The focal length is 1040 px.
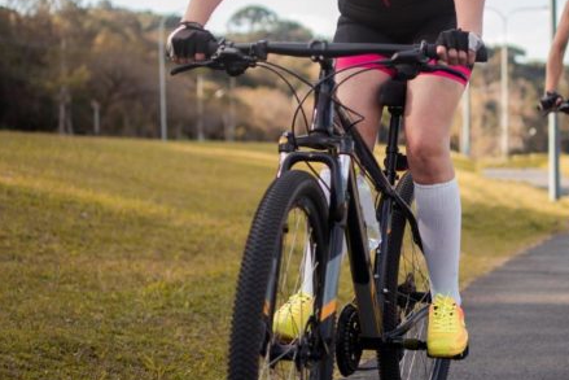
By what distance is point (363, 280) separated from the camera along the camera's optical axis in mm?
3582

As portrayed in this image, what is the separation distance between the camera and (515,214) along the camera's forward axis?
591 inches

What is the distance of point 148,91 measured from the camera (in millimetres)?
65889

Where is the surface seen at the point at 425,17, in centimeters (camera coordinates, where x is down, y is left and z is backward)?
(-70, -57, -415)

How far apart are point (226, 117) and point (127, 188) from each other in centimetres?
6844

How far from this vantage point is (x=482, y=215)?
14.5m

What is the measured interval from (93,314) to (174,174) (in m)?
10.5

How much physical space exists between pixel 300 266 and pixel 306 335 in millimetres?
215

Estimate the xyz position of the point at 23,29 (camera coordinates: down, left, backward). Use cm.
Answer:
(-445, 716, -2904)

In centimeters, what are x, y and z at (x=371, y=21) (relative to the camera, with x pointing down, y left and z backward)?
(-69, -35, -420)

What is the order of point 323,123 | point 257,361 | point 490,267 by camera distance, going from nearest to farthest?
point 257,361 → point 323,123 → point 490,267

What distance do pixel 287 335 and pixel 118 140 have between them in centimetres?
2645

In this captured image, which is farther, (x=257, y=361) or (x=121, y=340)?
(x=121, y=340)

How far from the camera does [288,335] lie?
3037mm

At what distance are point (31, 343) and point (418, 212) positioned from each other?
1928 millimetres

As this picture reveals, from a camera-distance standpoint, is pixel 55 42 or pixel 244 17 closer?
pixel 55 42

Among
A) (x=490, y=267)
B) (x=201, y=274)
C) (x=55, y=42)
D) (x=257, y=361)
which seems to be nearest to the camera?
(x=257, y=361)

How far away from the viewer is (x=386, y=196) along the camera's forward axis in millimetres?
3923

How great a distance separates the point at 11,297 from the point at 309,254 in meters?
3.03

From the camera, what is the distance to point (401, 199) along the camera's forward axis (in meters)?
4.03

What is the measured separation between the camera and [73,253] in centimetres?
754

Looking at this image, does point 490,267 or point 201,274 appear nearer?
point 201,274

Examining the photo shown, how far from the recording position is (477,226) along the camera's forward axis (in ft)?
44.5
